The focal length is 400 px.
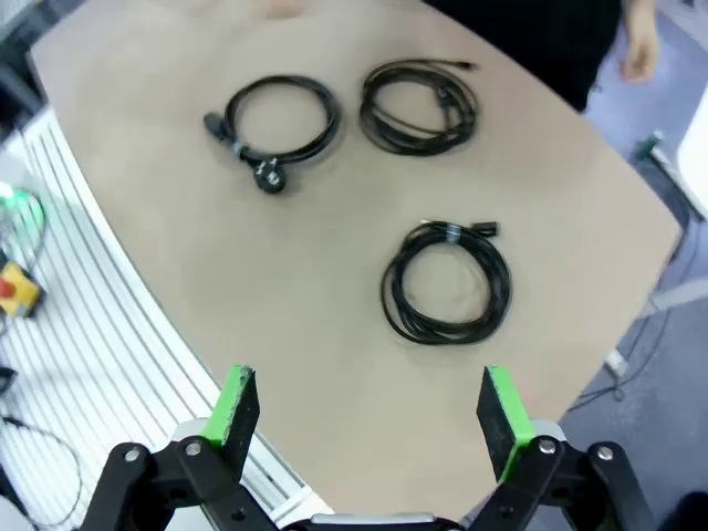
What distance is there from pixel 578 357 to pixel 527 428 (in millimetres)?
379

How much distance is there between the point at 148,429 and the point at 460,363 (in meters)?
0.473

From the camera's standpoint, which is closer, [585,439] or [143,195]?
[143,195]

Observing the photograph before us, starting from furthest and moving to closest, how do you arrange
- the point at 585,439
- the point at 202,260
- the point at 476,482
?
the point at 585,439, the point at 202,260, the point at 476,482

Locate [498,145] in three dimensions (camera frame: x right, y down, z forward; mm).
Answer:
(184, -168, 479)

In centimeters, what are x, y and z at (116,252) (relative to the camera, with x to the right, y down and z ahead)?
(-41.2, -3.8, 60.3)

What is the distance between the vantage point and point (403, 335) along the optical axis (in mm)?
418

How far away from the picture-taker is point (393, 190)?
464mm

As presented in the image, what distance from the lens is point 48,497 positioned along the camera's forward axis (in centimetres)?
49.0

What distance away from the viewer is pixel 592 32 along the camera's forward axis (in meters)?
0.485

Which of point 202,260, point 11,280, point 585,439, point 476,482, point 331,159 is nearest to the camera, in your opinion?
point 476,482

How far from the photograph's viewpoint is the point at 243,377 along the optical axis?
4.91 inches

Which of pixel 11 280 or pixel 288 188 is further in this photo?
pixel 11 280

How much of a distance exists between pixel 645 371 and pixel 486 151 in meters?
1.334

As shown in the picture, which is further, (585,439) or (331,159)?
(585,439)

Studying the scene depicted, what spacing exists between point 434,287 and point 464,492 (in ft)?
0.757

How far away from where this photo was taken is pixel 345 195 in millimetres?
463

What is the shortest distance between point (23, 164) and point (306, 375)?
81.2cm

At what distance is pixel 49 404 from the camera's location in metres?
0.538

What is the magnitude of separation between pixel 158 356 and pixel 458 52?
0.652 m

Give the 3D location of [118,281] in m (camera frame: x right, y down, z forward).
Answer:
(-0.399, 0.011, 0.591)

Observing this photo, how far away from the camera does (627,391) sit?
1223 mm

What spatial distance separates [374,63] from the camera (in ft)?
1.697
